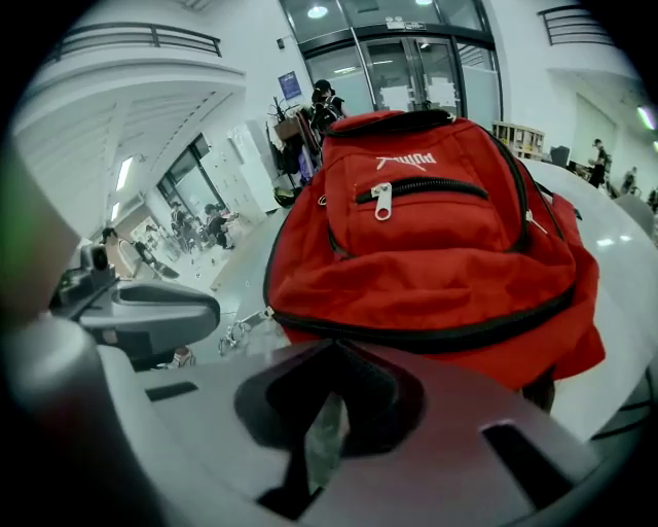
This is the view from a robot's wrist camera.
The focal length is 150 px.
Along the camera's viewing axis, the backpack near 431,257 is 0.097 m out.
Relative to the point at 311,266, the point at 272,126 is further back by 1.603 m.
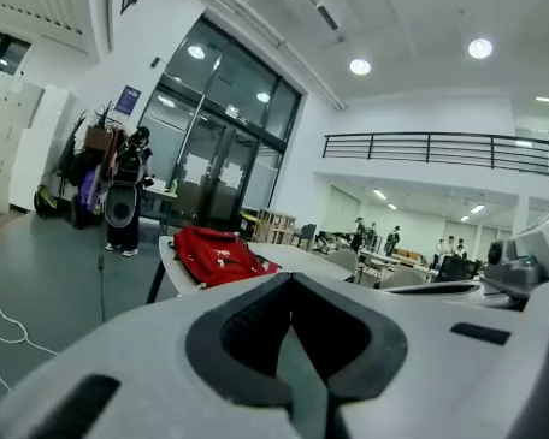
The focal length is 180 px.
Along the camera's viewing axis, the point at 163,64 is 2.118 m out.
Relative to the backpack near 219,255, the person near 130,235 is further back by 1.176 m.
